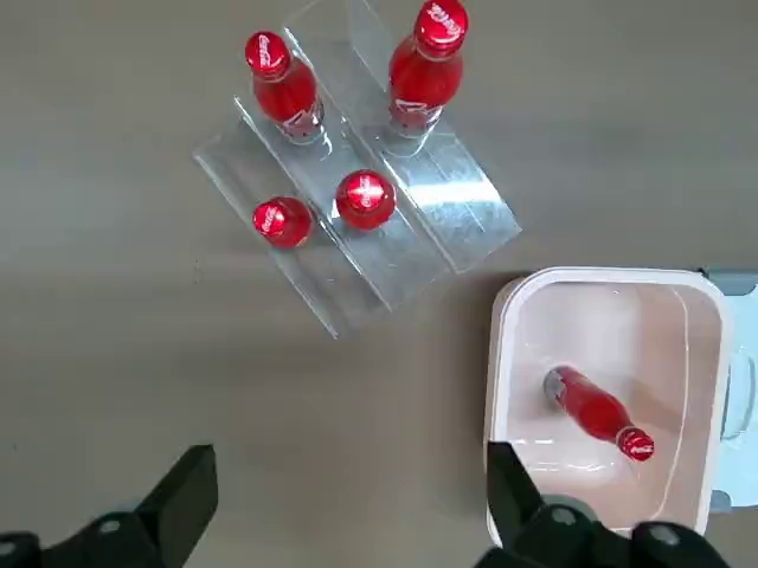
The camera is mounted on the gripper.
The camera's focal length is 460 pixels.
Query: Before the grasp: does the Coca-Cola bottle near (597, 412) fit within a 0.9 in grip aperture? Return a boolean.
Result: false
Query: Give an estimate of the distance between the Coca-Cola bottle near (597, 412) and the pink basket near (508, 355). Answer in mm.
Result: 128
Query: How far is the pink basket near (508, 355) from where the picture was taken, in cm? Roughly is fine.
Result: 46
